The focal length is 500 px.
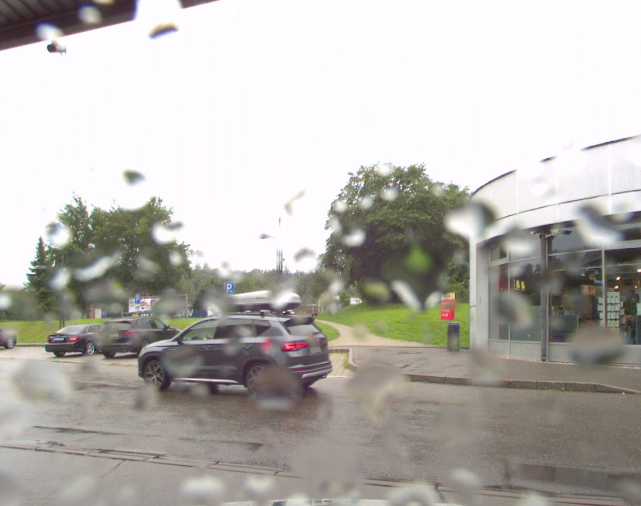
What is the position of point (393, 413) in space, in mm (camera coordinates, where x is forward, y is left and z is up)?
(7383, -1095, -2395)

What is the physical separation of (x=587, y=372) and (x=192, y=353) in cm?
840

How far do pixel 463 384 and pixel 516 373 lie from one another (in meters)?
1.43

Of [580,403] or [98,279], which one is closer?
[580,403]

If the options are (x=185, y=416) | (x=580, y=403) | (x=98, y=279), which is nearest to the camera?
(x=185, y=416)

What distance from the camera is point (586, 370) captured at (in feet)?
36.8

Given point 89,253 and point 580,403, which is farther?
point 89,253

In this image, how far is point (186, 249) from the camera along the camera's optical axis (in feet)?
181

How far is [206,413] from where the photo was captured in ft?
24.7

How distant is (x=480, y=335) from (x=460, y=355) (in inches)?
64.6

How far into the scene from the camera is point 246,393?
31.5 feet

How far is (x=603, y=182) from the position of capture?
12777 mm

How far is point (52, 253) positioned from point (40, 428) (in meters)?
51.7

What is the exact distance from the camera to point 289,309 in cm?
993

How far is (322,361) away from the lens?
9242 mm

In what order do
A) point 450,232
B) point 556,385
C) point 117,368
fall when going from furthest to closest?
point 450,232, point 117,368, point 556,385

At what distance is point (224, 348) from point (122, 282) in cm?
5729

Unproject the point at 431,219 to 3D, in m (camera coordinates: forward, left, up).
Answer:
(42.96, -9.24, 2.65)

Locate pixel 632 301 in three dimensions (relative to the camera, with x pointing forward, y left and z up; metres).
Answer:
(12.45, -7.60, -1.19)

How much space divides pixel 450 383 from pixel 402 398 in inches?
79.0

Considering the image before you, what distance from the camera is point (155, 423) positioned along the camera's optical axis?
6888mm

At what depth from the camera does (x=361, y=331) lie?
27.6 metres

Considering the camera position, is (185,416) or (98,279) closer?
(185,416)
